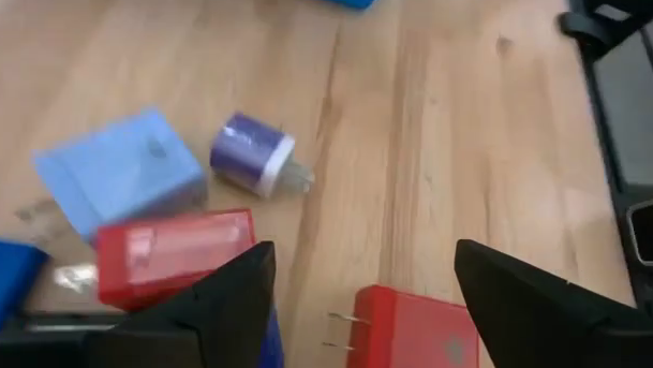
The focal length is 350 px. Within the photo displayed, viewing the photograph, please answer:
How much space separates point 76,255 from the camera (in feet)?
0.51

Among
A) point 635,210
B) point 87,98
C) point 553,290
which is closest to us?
point 553,290

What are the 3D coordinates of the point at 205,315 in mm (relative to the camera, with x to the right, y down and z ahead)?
(-22, 24, 62)

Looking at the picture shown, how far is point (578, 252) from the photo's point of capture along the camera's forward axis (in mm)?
231

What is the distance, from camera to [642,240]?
0.24 m

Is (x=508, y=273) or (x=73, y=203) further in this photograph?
(x=73, y=203)

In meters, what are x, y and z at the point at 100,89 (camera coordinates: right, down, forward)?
(-0.122, -0.051, 0.189)

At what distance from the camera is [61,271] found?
151 millimetres

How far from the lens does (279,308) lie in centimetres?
16.8

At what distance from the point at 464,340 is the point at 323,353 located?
66mm

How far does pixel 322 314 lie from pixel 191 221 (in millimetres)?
82

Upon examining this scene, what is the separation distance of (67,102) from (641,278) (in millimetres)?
370

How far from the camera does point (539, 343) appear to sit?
0.07 m

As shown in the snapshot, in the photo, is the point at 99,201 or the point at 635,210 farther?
the point at 635,210

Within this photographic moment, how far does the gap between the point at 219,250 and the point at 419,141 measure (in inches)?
6.12

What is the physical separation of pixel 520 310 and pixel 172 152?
0.481ft

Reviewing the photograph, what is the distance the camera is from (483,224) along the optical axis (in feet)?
0.72

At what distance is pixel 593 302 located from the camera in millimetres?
64

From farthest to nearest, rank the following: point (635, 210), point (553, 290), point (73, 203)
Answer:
point (635, 210) → point (73, 203) → point (553, 290)

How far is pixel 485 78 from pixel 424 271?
171 millimetres

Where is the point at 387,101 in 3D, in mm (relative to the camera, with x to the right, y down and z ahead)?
(42, -57, 239)

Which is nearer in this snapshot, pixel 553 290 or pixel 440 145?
pixel 553 290

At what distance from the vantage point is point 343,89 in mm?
233
